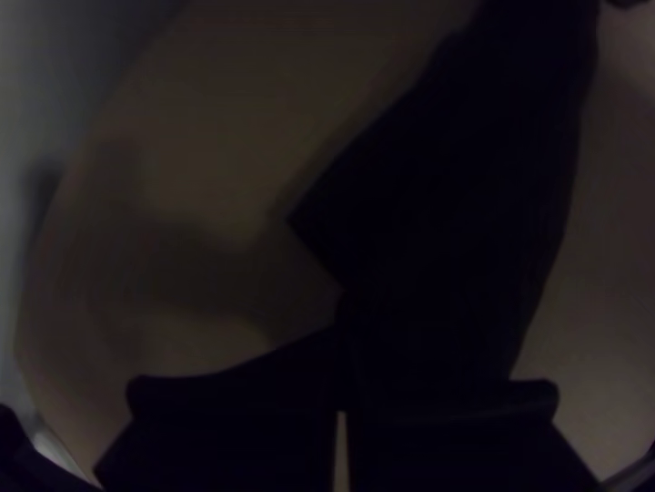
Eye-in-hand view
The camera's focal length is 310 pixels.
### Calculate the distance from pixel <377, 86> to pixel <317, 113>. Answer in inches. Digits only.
1.6

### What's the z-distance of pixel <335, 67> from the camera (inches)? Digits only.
7.1

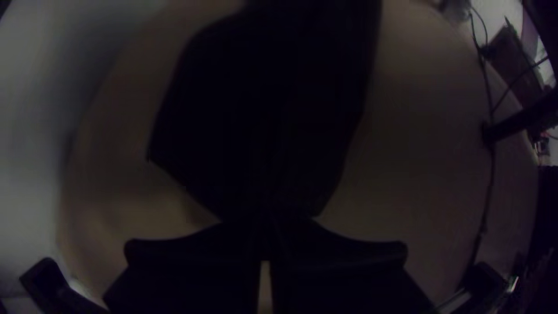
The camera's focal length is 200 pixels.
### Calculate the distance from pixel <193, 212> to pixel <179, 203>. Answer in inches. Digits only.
0.9

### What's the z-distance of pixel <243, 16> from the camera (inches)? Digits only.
9.7

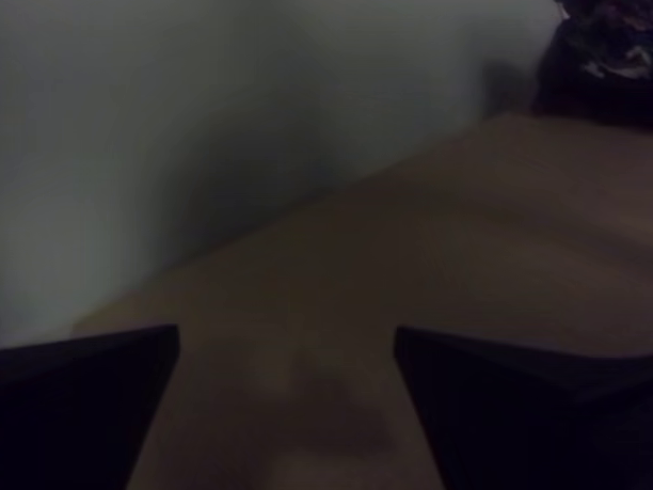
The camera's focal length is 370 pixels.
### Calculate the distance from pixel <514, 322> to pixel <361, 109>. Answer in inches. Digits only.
23.1

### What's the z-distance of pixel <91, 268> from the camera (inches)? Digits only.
23.5

